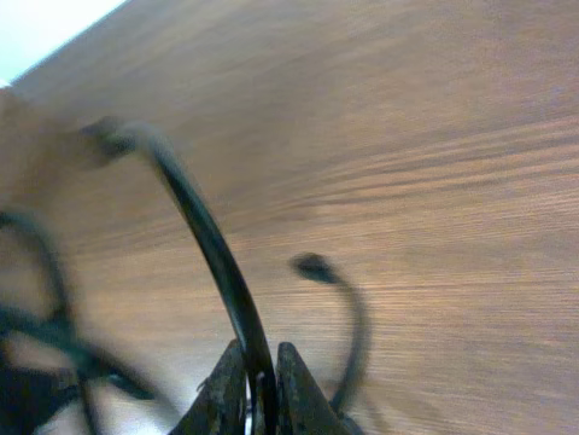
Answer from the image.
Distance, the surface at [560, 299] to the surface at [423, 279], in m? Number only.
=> 0.079
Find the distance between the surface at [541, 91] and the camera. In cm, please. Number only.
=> 27.5
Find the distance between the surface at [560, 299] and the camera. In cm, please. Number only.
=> 24.3
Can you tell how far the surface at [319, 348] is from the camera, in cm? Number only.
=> 31.4
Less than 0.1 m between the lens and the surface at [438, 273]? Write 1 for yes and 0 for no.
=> 0
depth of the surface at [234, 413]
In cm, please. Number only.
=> 6.1
